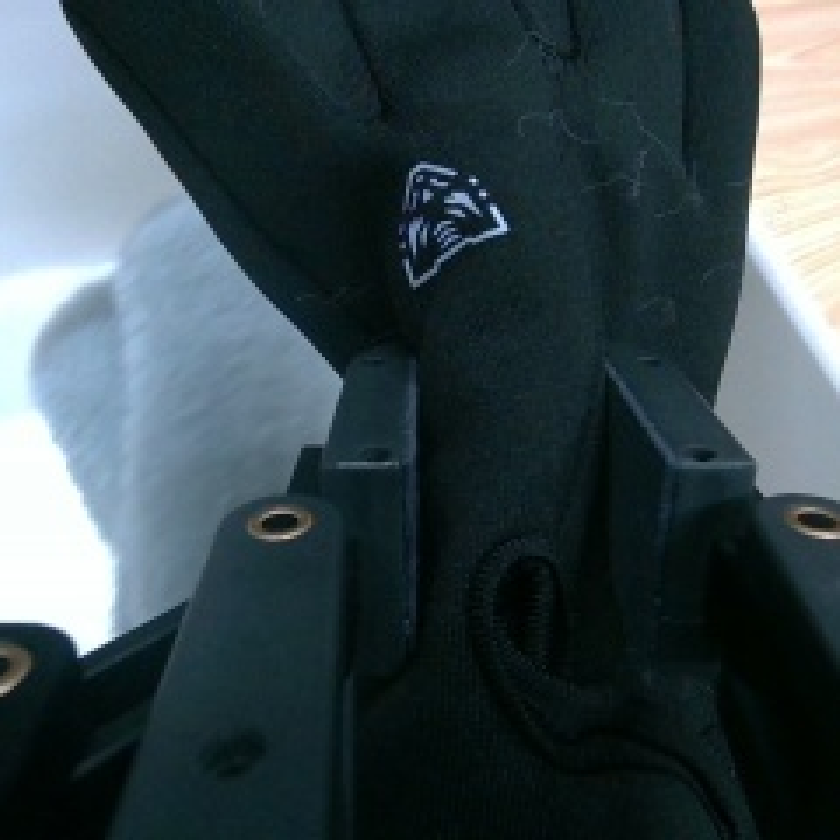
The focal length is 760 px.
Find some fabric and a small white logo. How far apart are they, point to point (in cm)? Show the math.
Fabric: at (509, 435), depth ≈ 9.4 cm
Small white logo: at (449, 218), depth ≈ 10.3 cm
Offset in the image plane ≈ 3.0 cm
Depth offset = 10.3 - 9.4 = 0.9 cm
Straight-line distance = √(offset in the image plane² + depth offset²) = √(3.0² + 0.9²) = 3.1 cm
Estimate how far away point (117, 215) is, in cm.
28.3
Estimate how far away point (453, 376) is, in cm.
9.8
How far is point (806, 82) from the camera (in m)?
0.432
